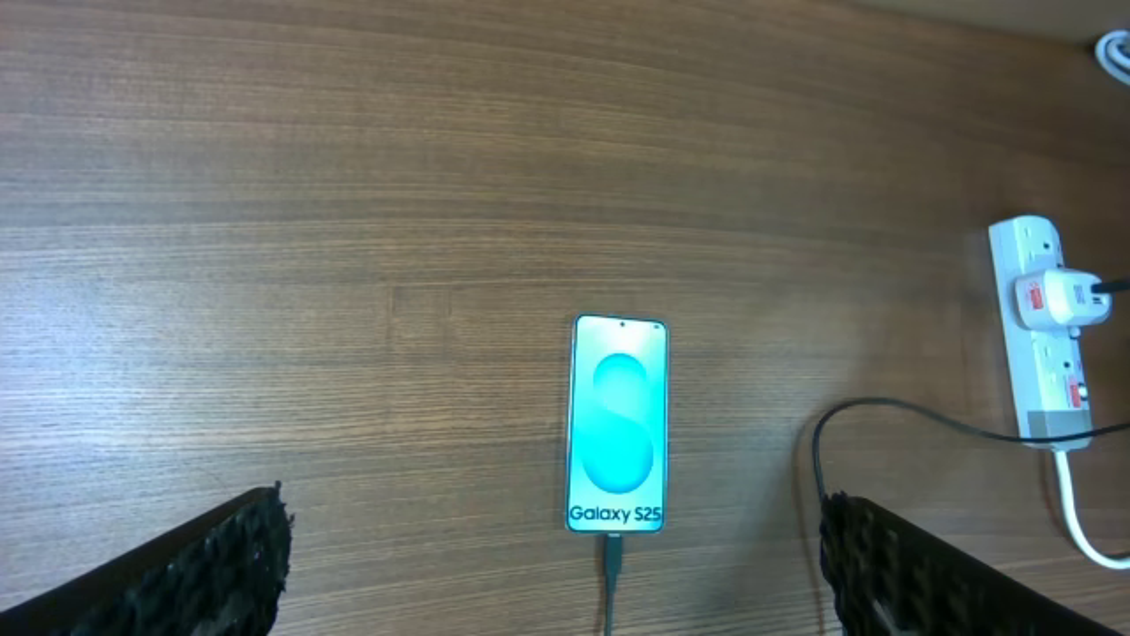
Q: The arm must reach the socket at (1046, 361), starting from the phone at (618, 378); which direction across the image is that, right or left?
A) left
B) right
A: B
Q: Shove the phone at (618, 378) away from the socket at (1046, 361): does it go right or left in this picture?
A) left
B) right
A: A
